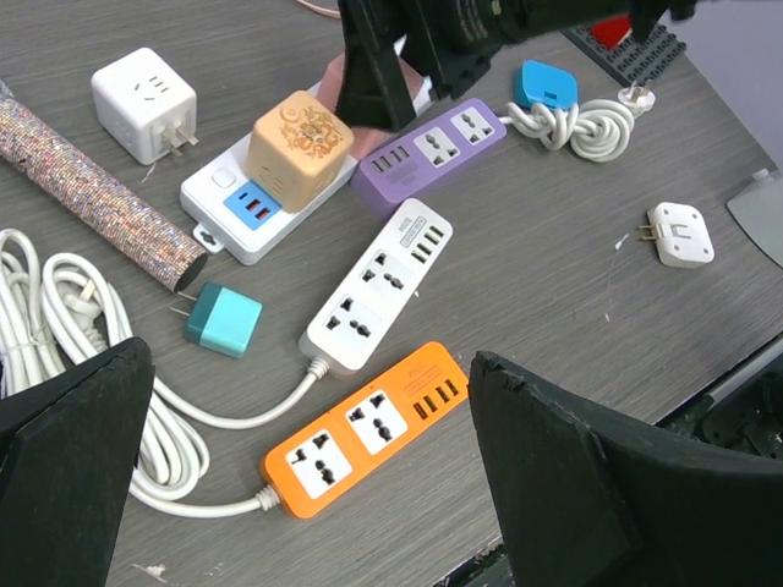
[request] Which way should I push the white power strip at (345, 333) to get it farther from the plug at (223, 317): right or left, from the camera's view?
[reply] right
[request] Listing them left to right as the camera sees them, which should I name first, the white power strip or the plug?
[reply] the plug
